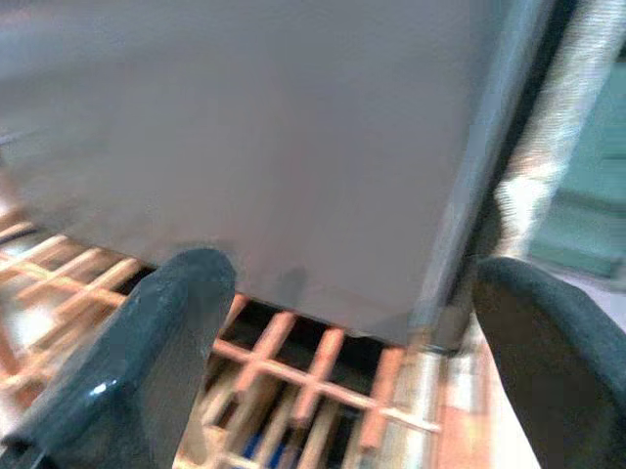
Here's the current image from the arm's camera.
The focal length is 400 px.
Say the depth of the point at (419, 416).
A: 11.9 centimetres
B: 7.4 centimetres
C: 30.4 centimetres
D: 19.0 centimetres
C: 30.4 centimetres
What is the depth value of the point at (559, 329)?
A: 4.5 centimetres
B: 6.8 centimetres
C: 2.0 centimetres
D: 3.0 centimetres
B: 6.8 centimetres
the point at (336, 332) further from lens than the point at (510, 199)
A: Yes
B: No
A: Yes
Given the point at (61, 257) and the point at (497, 51), return the one farther from the camera.
A: the point at (497, 51)
B: the point at (61, 257)
B: the point at (61, 257)
So how far away from us is the point at (265, 306) in this picture?
A: 38.0 centimetres
B: 70.7 centimetres
A: 38.0 centimetres
If I drew a straight line from the point at (559, 329) to the point at (419, 416), how long would it be?
A: 48.8 centimetres
B: 27.0 centimetres
B: 27.0 centimetres
